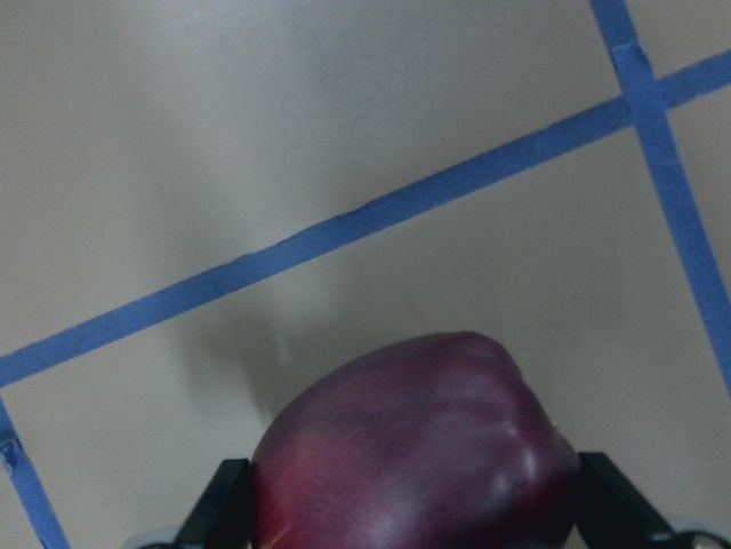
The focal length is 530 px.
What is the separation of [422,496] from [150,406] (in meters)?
0.103

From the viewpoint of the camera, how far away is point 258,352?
17.8 cm

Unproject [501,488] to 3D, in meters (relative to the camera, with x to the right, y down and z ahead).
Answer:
(0.032, 0.051, 0.127)

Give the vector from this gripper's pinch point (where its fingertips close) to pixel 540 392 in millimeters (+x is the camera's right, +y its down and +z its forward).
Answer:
(44, -19, 15)

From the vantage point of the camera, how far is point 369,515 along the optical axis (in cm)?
12.6

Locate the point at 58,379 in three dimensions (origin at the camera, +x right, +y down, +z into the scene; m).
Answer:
(-0.106, 0.035, 0.180)

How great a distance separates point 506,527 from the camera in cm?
12.7

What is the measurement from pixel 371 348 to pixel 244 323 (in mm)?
43

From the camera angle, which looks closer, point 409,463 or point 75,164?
point 409,463

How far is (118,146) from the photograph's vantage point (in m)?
0.173

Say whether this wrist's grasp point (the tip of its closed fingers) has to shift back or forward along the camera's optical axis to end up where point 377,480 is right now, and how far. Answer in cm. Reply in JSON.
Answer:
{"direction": "back", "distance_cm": 3.2}

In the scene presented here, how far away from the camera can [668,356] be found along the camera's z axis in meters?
0.171

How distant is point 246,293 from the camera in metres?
0.177

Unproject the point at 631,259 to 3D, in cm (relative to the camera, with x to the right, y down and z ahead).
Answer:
(8.4, -0.6, 16.9)

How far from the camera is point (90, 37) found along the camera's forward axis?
17.2 centimetres

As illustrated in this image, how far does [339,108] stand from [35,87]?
99 mm

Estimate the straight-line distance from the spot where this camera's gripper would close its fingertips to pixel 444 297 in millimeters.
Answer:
54

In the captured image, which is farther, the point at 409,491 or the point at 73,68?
the point at 73,68

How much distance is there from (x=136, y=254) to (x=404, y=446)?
10.9 cm

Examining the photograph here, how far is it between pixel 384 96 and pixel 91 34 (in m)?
0.098

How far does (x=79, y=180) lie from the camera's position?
0.174 m

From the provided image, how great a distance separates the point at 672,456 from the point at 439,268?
99 millimetres

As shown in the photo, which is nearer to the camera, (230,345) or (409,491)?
(409,491)

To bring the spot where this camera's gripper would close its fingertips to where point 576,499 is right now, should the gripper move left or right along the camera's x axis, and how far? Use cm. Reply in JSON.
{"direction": "right", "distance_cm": 4.1}

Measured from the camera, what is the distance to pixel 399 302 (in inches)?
6.88
